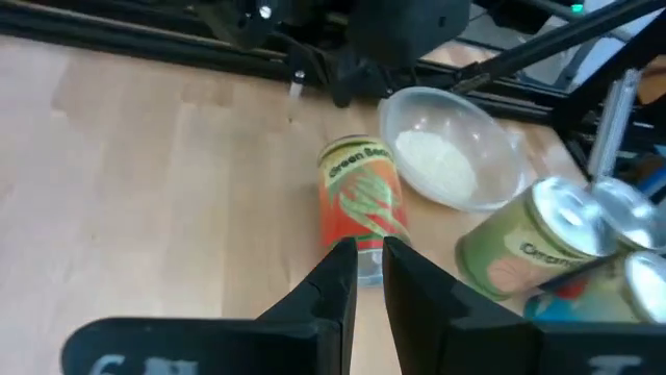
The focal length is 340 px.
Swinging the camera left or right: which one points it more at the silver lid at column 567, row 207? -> Right
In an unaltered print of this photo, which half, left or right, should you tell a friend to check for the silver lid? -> Right
